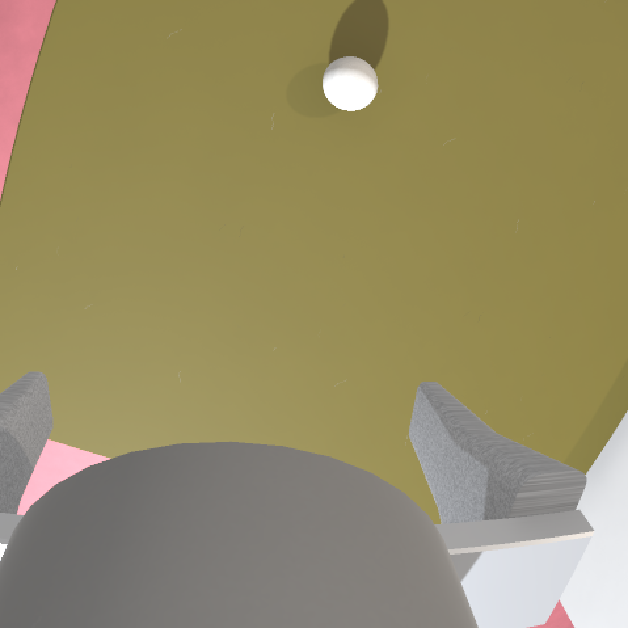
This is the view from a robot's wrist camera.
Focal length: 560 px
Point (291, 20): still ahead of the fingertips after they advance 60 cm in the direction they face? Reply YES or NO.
NO
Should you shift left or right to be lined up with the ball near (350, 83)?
right
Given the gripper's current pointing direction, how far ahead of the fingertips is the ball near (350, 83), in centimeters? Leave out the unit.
28.5
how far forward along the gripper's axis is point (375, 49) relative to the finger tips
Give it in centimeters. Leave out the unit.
32.5
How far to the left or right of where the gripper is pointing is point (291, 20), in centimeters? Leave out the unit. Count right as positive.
4.0
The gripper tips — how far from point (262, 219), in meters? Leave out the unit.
0.327
